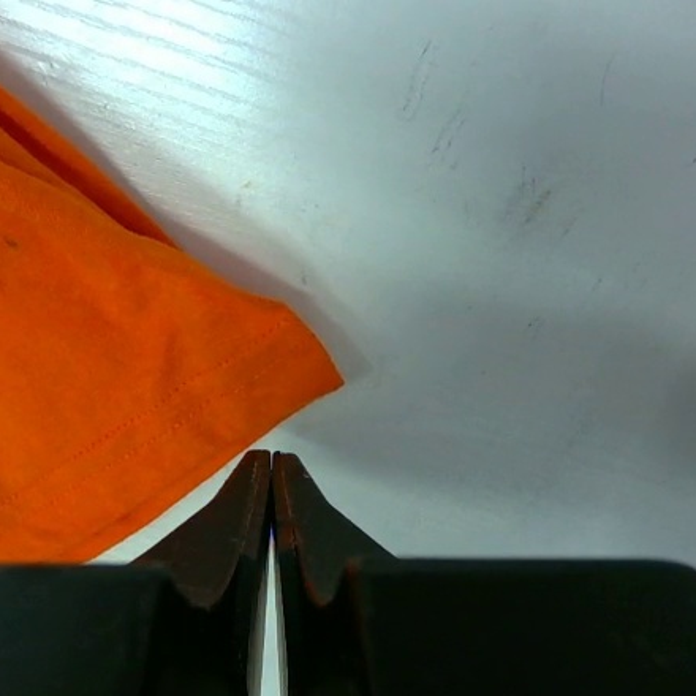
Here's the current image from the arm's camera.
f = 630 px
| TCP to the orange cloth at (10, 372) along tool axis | 2.1 centimeters |
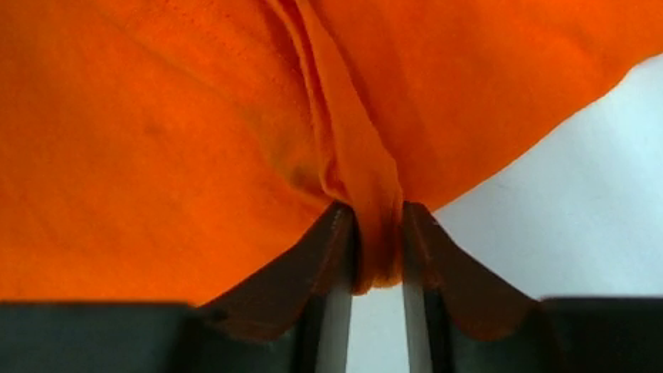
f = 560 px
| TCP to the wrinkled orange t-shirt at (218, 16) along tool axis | 3.8 centimeters |
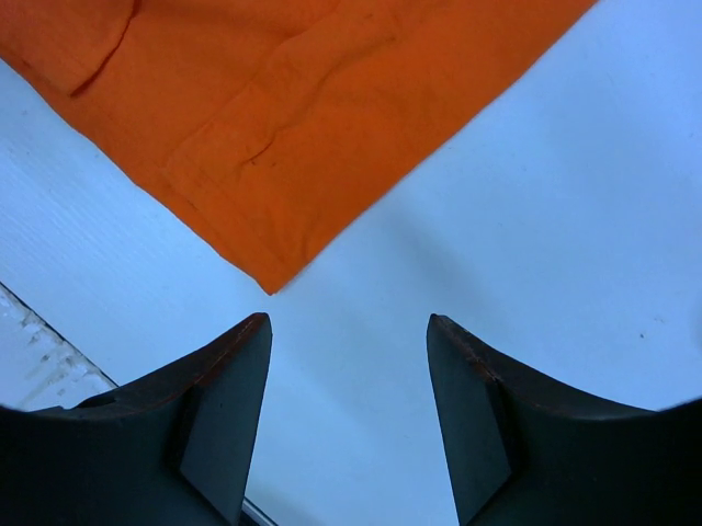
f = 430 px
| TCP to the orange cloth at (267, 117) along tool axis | 15.8 centimeters |
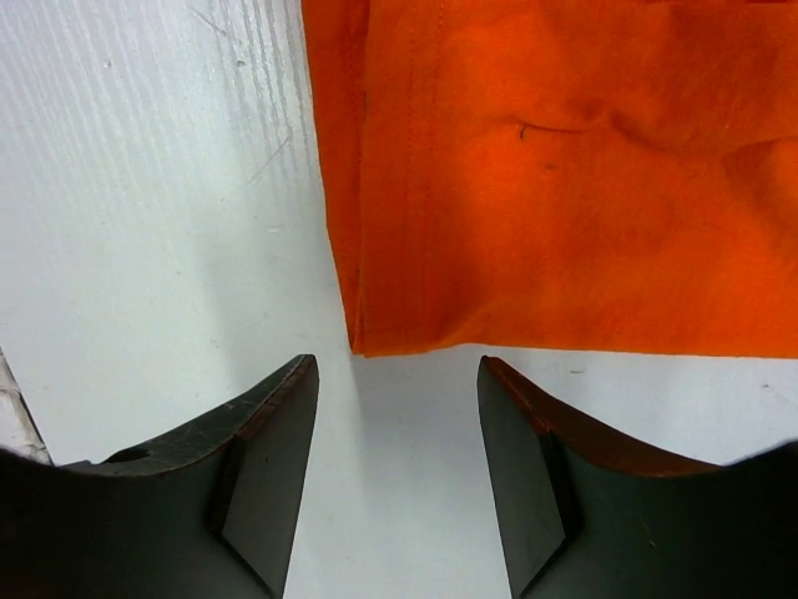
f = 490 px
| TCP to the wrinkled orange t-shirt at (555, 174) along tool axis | 4.5 centimeters |
